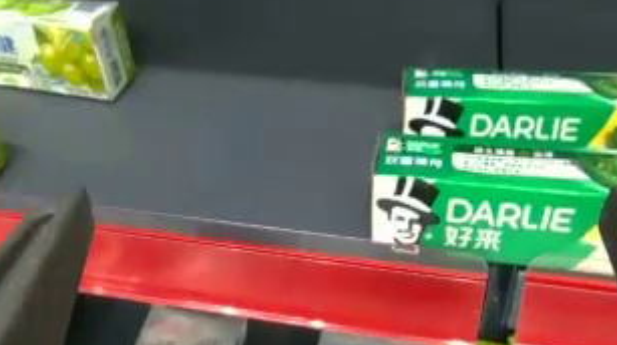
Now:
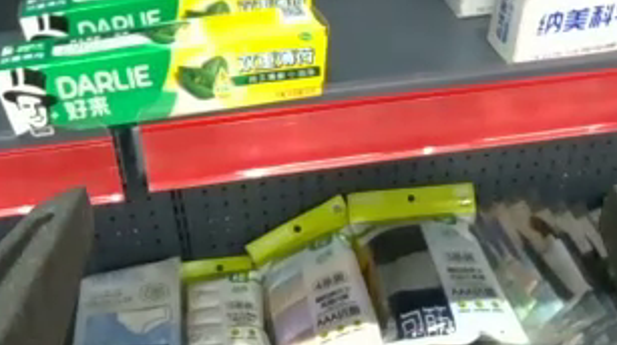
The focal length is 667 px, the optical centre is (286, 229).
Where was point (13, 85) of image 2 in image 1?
[394, 193]
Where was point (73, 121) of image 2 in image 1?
[447, 247]
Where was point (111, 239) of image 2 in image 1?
hidden
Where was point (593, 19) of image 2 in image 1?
out of view
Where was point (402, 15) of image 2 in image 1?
out of view
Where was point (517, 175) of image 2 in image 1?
out of view
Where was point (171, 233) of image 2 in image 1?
hidden
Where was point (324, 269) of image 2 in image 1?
out of view
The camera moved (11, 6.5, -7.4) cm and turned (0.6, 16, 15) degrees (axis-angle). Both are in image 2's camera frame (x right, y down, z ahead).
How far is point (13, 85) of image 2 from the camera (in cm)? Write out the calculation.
In image 1: (394, 193)
Lens distortion: small
With the camera's turn undone = (394, 193) rotated by (-0.6, -16, -15) degrees = (196, 198)
Shift in x = 196 - 13 = 183 px
Pixels from centre = 196 - 286 = -90 px
Depth = (focal length × move right - pixels from centre × move ahead) / shift = (667 × 11 - (-90) × (-7.4)) / 183 = (7337 - 666) / 183 = 6671 / 183 = 36.5 cm
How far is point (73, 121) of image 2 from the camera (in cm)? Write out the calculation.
In image 1: (447, 247)
Lens distortion: small
With the camera's turn undone = (447, 247) rotated by (-0.6, -16, -15) degrees = (260, 236)
Shift in x = 260 - 73 = 187 px
Pixels from centre = 260 - 286 = -26 px
Depth = (focal length × move right - pixels from centre × move ahead) / shift = (667 × 11 - (-26) × (-7.4)) / 187 = (7337 - 192.4) / 187 = 7144.6 / 187 = 38.2 cm
